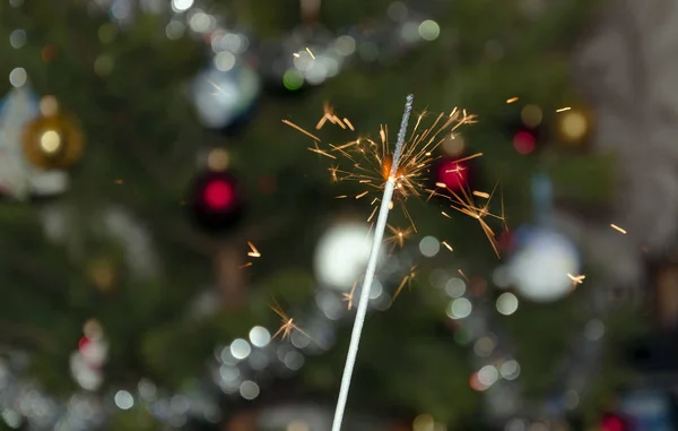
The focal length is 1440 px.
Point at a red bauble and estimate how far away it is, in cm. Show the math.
Pixel: (215, 200)
Edge pixels: (207, 171), (223, 229)
Size in the image = sqrt((223 - 207)^2 + (229 - 171)^2) = 60 px
Physical size: about 5.6 cm
Depth = focal length * physical size / size in the image = 1440 * 5.6 / 60 = 134.4 cm
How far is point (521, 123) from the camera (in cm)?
152.0
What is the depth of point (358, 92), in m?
1.35
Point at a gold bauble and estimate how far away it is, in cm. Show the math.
Pixel: (53, 141)
Edge pixels: (24, 141), (83, 143)
Size in the image = sqrt((83 - 24)^2 + (143 - 141)^2) = 59 px
Physical size: about 5.5 cm
Depth = focal length * physical size / size in the image = 1440 * 5.5 / 59 = 134.2 cm
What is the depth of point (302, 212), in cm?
146.7
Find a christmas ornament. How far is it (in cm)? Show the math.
Pixel: (542, 252)
Edge pixels: (541, 175), (545, 301)
Size in the image = sqrt((545 - 541)^2 + (301 - 175)^2) = 126 px
Physical size: about 13.0 cm
Depth = focal length * physical size / size in the image = 1440 * 13.0 / 126 = 148.6 cm
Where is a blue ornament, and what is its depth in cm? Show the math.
Pixel: (225, 93)
Edge pixels: (202, 123), (245, 65)
Size in the image = sqrt((245 - 202)^2 + (123 - 65)^2) = 72 px
Physical size: about 6.9 cm
Depth = focal length * physical size / size in the image = 1440 * 6.9 / 72 = 138.0 cm
